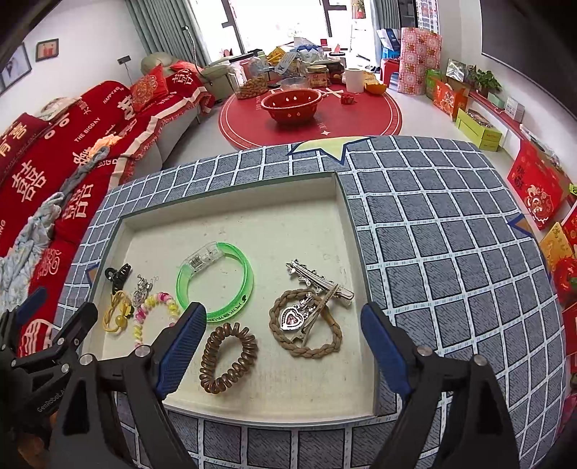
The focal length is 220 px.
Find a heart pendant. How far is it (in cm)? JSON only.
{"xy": [291, 319], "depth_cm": 16.4}
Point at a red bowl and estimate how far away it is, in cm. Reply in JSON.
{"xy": [303, 108], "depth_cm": 50.8}
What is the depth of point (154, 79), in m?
1.275
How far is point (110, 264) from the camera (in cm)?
22.4
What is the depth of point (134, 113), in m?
1.395
